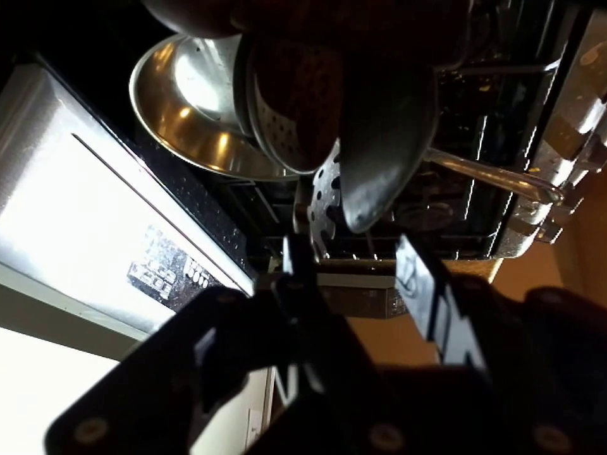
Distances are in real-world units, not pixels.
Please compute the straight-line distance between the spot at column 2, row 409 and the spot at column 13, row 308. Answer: 4.8 inches
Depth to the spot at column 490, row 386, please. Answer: 3.4 inches
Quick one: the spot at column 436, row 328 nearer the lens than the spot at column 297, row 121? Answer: Yes
